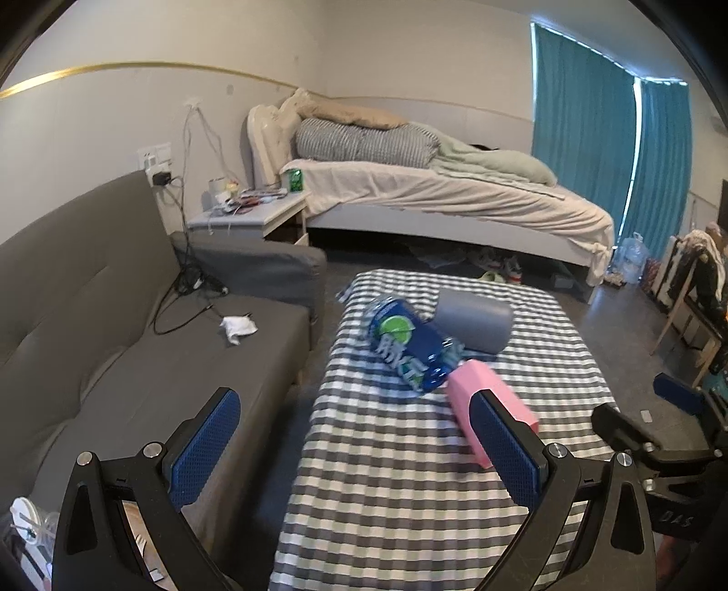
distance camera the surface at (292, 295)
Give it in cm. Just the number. 78.9
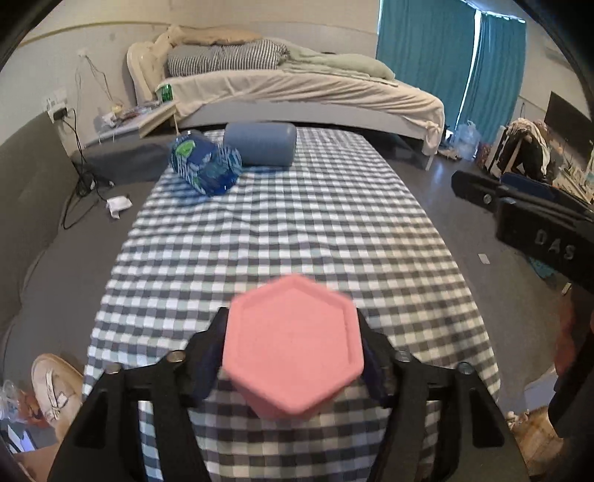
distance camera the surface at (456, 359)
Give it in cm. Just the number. 14.7
